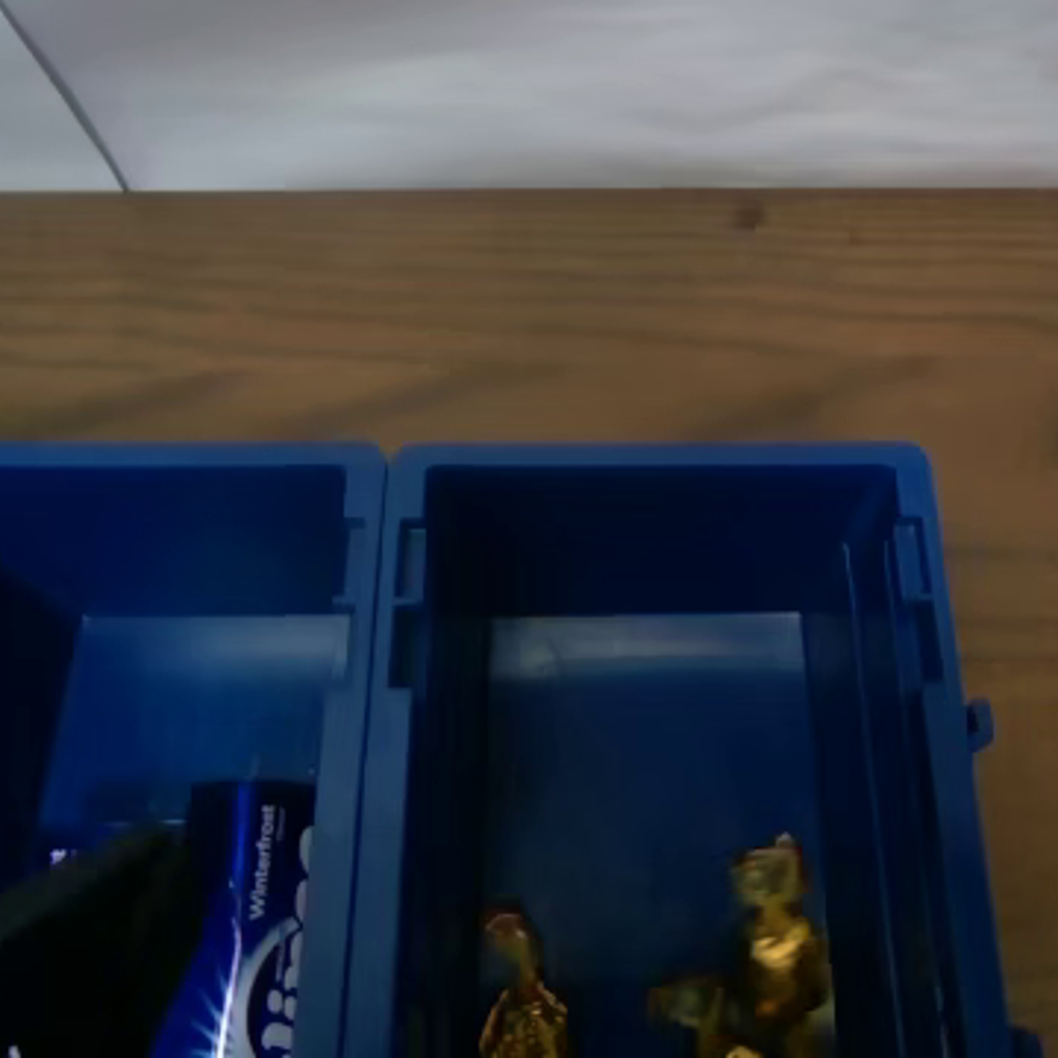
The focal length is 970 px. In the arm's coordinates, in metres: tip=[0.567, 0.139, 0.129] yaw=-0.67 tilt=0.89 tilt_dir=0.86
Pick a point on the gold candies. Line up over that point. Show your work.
Gold candies: pixel (786, 959)
Where the gripper would land: (627, 892)
Offset right in the image ≈ 0.035 m
Offset up in the image ≈ -0.013 m
Image right, in the arm's axes = (cos(yaw), sin(yaw)) = (cos(-0.67), sin(-0.67)) = (0.784, -0.621)
Image up, in the arm's axes = (-sin(yaw), cos(yaw)) = (0.621, 0.784)
Move = offset right × image right + offset up × image up = 0.035 × (0.784, -0.621) + (-0.013) × (0.621, 0.784) = (0.019, -0.032) m
Goal = tip + move = (0.567, 0.139) + (0.019, -0.032) = (0.586, 0.107) m
Distance to move = √(0.019² + (-0.032)²) = 0.037 m
Lined up before moving (within 0.02 m)? 0.037 ≥ 0.02, so no
